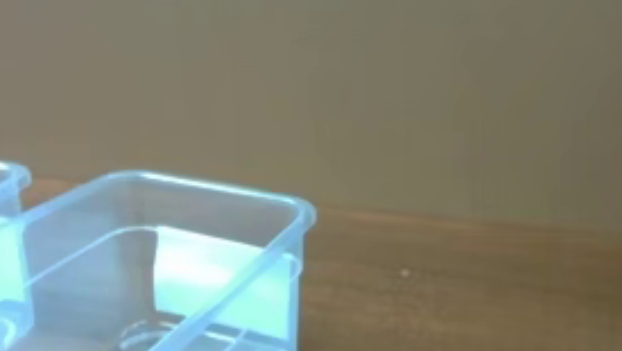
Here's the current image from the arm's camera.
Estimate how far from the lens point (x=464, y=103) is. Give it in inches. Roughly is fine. 23 inches.
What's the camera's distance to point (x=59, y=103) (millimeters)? The depth is 678 millimeters.
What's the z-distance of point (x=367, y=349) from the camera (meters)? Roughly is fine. 0.45 meters.
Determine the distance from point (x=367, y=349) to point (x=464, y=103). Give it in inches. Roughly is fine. Roughly 9 inches in a straight line.
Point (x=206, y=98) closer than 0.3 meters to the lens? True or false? false
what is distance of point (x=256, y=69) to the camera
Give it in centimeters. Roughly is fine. 62 centimeters or so.
